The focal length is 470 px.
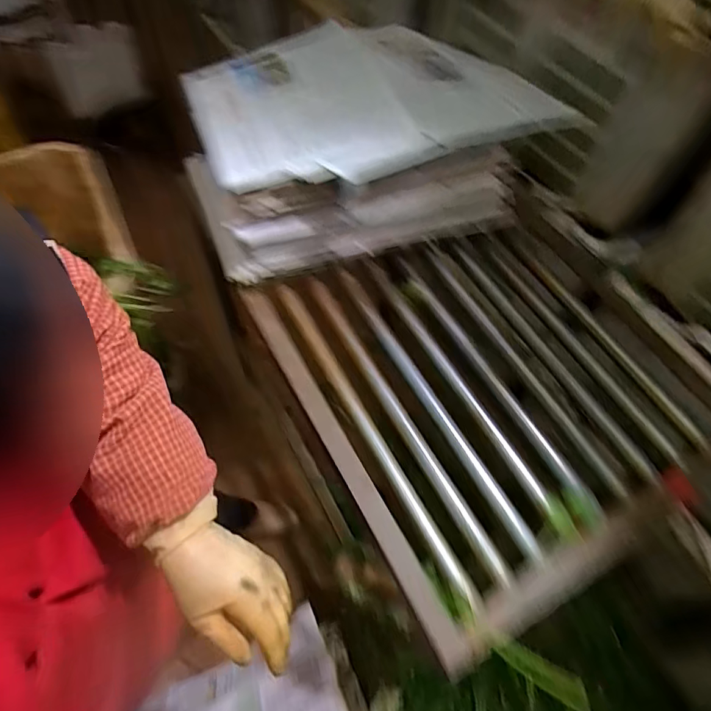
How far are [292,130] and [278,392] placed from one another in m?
0.784

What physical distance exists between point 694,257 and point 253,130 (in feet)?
2.338

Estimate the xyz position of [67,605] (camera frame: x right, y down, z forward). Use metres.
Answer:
(-0.220, 0.192, 0.358)

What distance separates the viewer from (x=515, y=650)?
1.542 ft

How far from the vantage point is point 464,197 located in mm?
657

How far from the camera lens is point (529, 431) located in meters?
0.608

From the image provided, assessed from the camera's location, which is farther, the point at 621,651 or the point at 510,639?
the point at 621,651

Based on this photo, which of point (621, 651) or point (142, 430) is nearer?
point (142, 430)

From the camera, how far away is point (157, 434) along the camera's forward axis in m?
0.371

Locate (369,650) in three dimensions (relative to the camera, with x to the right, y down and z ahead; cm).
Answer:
(3.3, 71.3, 112.8)

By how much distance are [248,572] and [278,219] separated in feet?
1.419

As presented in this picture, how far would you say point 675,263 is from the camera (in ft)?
2.453

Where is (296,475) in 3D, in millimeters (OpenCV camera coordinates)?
(-159, 325, 1260)

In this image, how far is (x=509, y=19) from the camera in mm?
781

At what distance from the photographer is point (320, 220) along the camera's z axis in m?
0.629

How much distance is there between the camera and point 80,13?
2054 mm

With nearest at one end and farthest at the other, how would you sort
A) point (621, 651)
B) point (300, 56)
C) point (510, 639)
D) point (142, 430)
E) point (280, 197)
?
point (142, 430)
point (510, 639)
point (280, 197)
point (300, 56)
point (621, 651)

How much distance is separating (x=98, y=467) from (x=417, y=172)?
1.664 ft

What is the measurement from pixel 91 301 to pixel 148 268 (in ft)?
1.685

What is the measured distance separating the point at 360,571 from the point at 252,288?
0.594 m

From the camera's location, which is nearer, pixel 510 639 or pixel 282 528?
pixel 510 639

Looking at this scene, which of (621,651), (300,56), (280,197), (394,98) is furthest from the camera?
(621,651)

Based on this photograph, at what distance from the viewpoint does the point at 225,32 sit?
181.0cm
